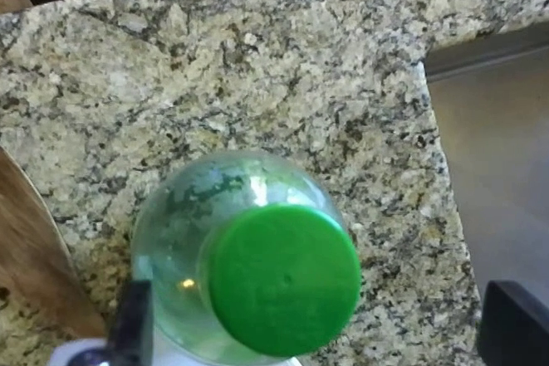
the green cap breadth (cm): 4.0
